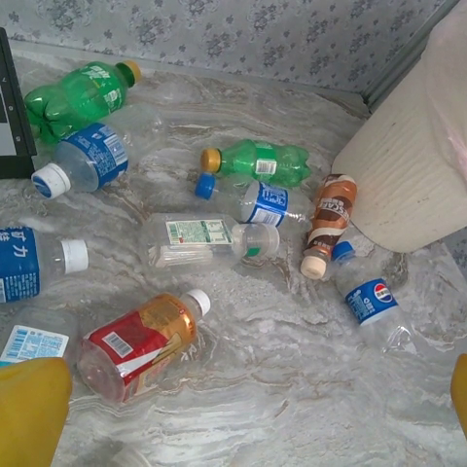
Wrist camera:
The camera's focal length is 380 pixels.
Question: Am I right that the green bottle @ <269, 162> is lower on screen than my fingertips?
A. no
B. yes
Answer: A

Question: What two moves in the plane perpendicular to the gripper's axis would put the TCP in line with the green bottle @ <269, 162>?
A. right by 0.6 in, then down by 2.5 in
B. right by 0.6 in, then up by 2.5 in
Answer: A

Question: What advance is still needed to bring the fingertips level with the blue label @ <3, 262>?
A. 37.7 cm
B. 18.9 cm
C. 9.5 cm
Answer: B

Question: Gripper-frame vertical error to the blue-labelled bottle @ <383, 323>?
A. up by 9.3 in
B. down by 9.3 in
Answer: B

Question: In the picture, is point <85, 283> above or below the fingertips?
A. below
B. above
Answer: B

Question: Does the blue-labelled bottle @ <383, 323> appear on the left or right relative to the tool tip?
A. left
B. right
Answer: B

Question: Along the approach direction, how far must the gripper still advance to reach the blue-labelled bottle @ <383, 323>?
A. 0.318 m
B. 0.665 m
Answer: A

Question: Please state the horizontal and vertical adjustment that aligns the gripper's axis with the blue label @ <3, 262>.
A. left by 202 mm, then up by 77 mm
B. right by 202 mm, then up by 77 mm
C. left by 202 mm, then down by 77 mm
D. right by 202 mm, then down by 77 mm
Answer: C

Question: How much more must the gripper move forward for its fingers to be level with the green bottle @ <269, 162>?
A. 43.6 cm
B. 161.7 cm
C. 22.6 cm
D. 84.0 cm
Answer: A

